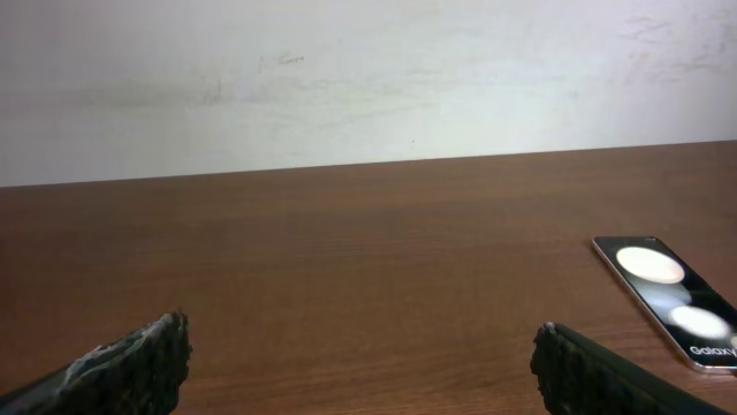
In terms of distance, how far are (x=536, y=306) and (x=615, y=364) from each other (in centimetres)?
29.2

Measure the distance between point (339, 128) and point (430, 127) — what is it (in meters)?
0.15

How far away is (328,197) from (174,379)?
44.0cm

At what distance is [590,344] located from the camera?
80 mm

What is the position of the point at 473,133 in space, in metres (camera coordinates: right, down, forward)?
(0.173, -0.124, 0.619)

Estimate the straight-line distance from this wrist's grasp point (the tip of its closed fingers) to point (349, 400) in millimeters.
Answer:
198

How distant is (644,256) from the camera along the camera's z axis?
384 mm

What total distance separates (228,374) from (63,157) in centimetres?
50.5

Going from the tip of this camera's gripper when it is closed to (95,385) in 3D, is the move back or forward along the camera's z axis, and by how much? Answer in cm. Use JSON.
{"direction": "back", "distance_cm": 3.1}

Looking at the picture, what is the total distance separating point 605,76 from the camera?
1.948ft

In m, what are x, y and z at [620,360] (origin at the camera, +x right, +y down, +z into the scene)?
(0.049, 0.030, 0.072)

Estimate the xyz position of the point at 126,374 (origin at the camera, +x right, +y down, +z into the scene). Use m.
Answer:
(-0.047, 0.032, 0.072)

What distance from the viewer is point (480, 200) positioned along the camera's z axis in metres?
0.51

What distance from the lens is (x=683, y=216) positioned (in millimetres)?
458

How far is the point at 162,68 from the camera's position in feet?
1.72

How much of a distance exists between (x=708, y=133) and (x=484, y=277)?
23.81 inches

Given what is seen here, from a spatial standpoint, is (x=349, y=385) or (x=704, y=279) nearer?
(x=349, y=385)

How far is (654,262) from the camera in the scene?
374mm

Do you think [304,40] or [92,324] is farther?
[304,40]

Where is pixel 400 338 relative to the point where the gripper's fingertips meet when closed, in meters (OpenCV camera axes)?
(0.026, 0.075, 0.216)

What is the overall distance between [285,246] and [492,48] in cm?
41.8

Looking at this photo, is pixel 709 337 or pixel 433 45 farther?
pixel 433 45

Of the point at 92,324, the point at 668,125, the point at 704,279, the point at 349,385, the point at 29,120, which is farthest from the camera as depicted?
the point at 668,125

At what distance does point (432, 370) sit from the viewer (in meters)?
0.28

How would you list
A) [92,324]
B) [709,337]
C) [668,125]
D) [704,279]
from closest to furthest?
[709,337] < [92,324] < [704,279] < [668,125]

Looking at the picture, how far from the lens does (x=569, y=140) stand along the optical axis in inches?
25.22

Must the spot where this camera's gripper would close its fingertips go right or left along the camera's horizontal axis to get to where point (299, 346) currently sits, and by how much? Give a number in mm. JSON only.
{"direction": "left", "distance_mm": 56}
